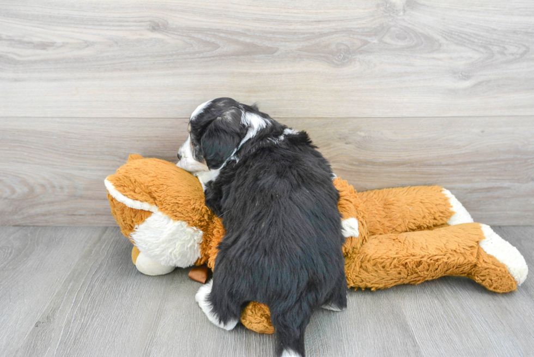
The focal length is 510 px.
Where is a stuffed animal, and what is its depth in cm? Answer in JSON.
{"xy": [366, 223], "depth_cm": 79.3}
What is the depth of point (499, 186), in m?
0.915
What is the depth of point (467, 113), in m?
0.861
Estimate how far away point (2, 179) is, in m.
0.910
